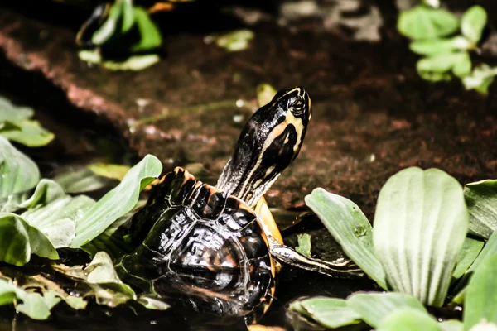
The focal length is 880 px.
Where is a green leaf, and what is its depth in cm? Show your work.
Position in the image: (421, 232)
Edge pixels: (421, 169), (421, 301)
Apparent size = 301 - 169 = 132 px
Physical size ≈ 8.0 cm
Distance = focal length * physical size / apparent size = 880 * 8.0 / 132 = 53.3 cm
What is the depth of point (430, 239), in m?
0.53
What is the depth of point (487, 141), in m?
0.77
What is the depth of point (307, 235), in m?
0.66
